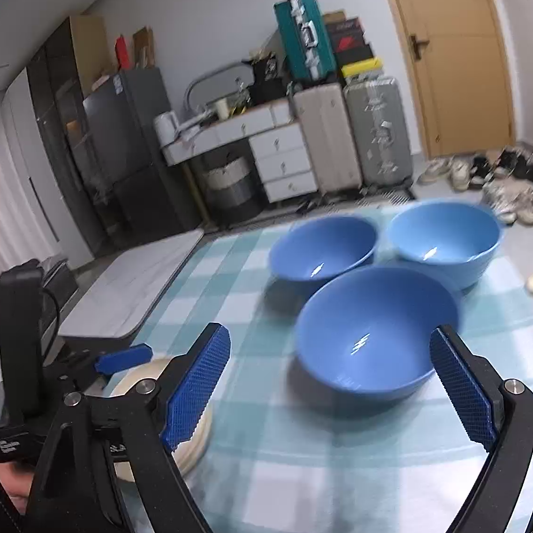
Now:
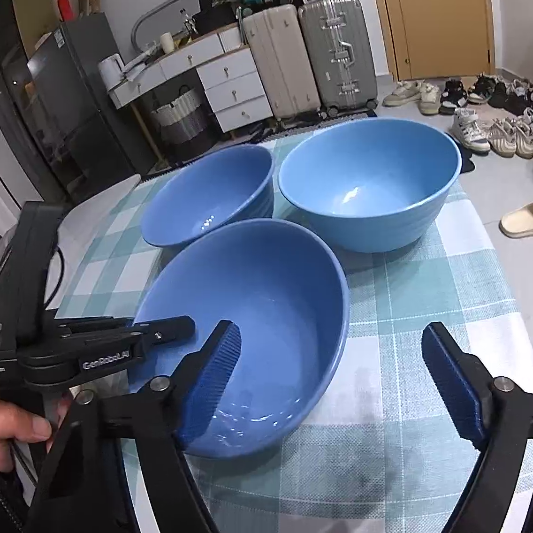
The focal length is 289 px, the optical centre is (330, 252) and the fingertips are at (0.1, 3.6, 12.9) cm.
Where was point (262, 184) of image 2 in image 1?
[375, 245]
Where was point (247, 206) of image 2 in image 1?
[366, 258]
